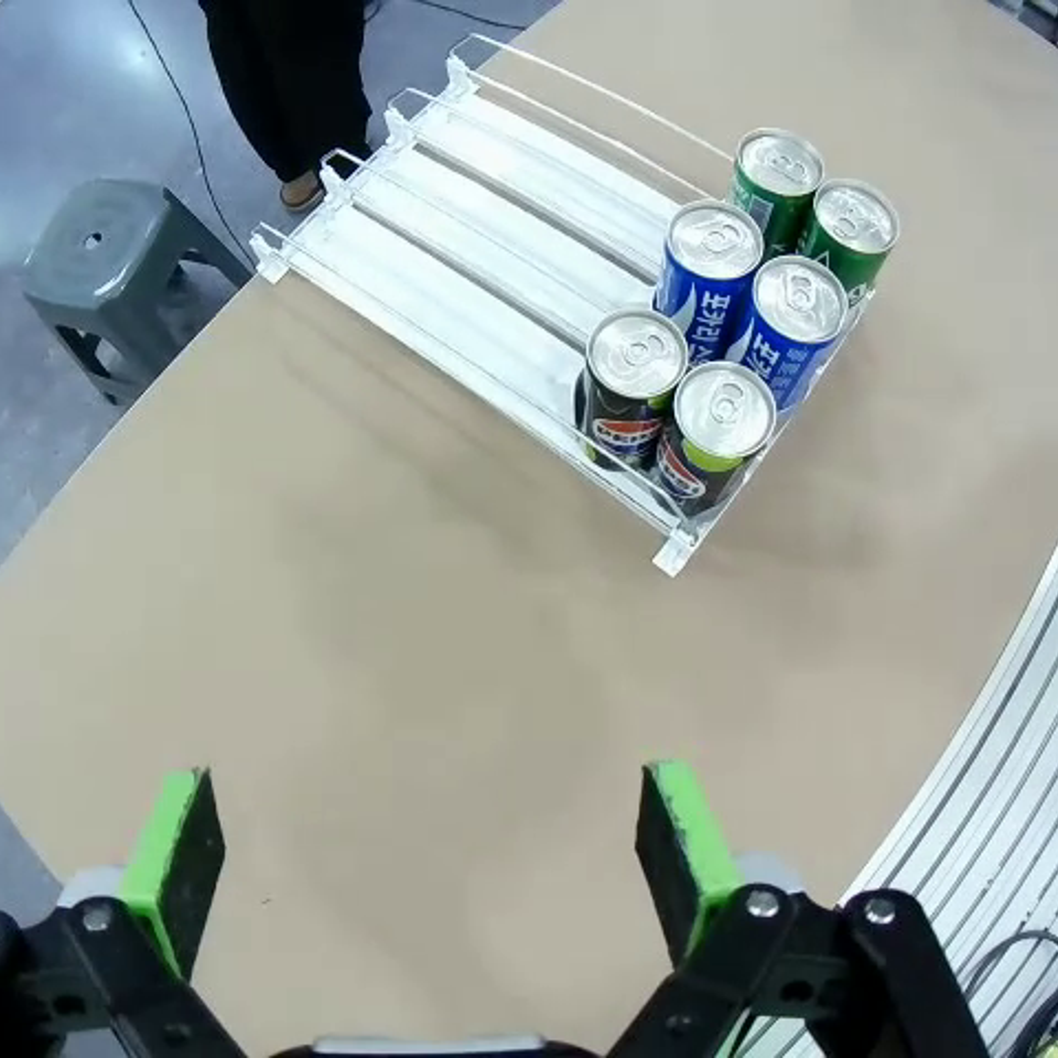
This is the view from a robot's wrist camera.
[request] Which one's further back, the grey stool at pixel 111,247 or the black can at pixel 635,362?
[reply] grey stool
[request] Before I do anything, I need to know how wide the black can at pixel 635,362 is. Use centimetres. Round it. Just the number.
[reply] 5
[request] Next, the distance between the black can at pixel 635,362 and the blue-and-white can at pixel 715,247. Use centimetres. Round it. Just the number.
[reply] 8
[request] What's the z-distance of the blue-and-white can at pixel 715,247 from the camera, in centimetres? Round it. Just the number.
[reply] 38
